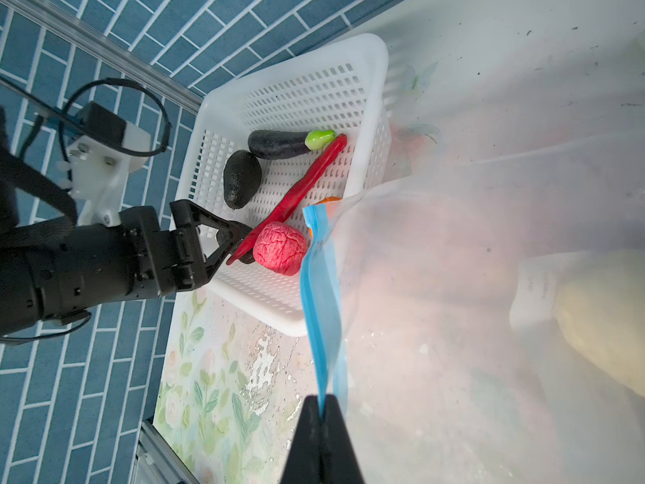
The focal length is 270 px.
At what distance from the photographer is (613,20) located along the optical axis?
0.764 feet

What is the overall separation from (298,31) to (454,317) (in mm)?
484

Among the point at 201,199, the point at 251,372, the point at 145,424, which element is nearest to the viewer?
the point at 251,372

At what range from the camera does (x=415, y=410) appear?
0.861ft

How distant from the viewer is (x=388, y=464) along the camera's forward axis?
26.7 cm

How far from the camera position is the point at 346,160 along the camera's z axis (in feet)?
1.22

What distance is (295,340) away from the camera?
0.38 meters

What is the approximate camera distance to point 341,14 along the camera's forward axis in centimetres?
43.8

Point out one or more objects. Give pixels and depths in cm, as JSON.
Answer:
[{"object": "bench", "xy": [207, 378], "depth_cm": 48.4}]

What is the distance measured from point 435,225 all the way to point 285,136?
24.3cm

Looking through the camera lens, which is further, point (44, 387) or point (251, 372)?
point (44, 387)

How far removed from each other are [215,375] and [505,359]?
0.44 meters

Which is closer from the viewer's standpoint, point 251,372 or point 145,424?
point 251,372

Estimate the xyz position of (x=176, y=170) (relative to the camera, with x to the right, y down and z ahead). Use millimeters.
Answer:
(-359, -163, 670)

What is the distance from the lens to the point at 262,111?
16.34 inches

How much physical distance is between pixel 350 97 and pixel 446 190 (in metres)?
0.14

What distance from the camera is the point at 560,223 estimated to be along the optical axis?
0.23 meters

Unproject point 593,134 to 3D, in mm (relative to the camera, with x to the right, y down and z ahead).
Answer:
(216, -81, 225)
